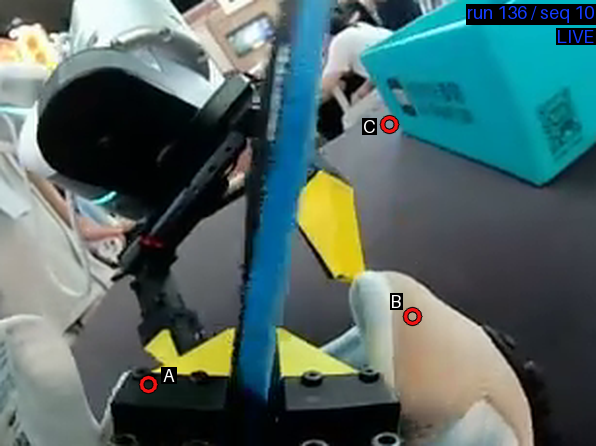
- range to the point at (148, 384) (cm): 8.0
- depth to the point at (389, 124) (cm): 70.2
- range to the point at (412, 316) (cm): 10.0
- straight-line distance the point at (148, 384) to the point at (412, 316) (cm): 6.5
